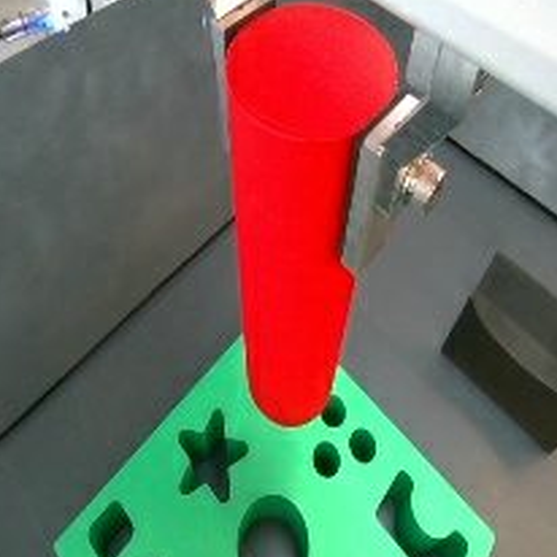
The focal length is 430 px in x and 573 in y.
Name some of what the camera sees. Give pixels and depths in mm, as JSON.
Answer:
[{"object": "green board", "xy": [179, 504], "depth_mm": 313}]

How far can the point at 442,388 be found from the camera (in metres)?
0.424

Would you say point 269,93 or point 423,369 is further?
point 423,369

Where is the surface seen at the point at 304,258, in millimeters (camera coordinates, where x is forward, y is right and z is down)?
(141, 9, -5)

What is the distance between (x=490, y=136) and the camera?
59.9cm

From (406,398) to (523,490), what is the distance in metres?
0.114

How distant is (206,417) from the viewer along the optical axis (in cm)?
34.5

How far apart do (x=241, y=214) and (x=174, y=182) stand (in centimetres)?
33.1

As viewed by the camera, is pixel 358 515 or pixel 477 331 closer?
pixel 358 515

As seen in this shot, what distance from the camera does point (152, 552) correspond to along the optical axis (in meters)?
0.298

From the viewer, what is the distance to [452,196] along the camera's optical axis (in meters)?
0.549

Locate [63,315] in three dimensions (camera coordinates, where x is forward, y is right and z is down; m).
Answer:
(0.396, -0.203, 0.026)

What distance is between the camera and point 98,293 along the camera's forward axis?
16.29 inches

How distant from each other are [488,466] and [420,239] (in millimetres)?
206

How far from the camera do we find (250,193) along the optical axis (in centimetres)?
13.4

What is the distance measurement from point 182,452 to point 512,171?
1.647ft

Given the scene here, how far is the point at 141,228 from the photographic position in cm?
43.7

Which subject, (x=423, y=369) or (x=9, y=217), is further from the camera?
(x=423, y=369)
